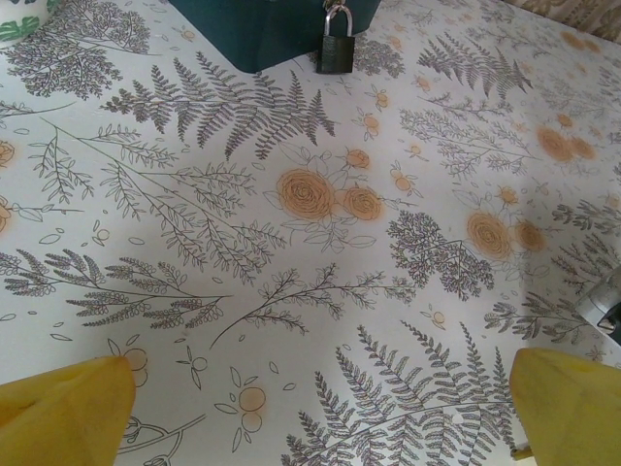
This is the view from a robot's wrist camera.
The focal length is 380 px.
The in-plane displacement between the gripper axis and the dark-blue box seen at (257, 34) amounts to 4.2 cm left and 8.2 cm up.
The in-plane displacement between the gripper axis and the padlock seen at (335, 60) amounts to 1.5 cm right and 6.5 cm up.
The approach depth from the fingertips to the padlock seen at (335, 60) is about 27.0 cm.
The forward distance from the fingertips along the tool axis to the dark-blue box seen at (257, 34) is 22.8 cm.
